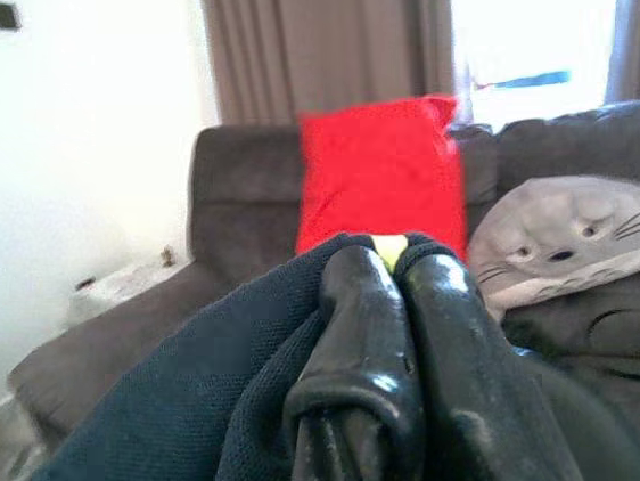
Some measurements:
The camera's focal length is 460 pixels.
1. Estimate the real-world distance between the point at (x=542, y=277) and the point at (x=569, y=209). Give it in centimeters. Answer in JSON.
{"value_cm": 13.4}
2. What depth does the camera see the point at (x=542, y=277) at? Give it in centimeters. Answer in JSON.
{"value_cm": 85.0}
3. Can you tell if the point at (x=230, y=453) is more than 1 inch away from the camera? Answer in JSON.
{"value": true}
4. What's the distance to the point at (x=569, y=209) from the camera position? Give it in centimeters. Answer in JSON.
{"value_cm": 81.8}
